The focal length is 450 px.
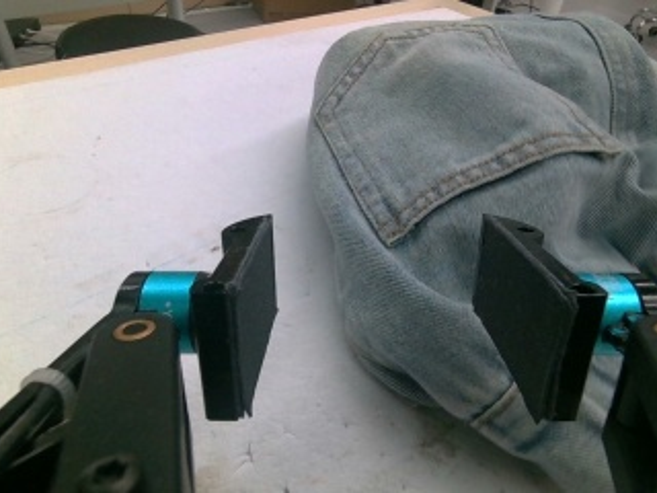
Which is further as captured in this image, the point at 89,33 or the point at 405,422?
the point at 89,33

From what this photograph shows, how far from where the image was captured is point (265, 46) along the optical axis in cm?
38.4

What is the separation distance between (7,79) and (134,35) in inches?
30.22

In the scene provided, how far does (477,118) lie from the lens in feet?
0.583

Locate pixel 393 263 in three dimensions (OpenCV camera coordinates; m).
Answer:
(0.021, 0.006, 0.144)

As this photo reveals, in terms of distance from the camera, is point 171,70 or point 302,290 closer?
point 302,290

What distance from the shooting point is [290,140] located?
27.7cm

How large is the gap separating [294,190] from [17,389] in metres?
0.147

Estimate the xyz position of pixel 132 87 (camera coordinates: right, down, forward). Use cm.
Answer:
(-13.6, -11.1, 31.1)

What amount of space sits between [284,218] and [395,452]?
12.1cm

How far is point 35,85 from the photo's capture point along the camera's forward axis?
0.301 metres

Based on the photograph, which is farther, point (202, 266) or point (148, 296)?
point (202, 266)

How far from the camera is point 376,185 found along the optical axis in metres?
0.173

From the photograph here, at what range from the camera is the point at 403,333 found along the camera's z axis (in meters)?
0.138

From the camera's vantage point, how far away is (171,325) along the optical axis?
0.070 meters

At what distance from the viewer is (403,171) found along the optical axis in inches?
6.81

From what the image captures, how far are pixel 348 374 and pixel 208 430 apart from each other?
0.051 metres

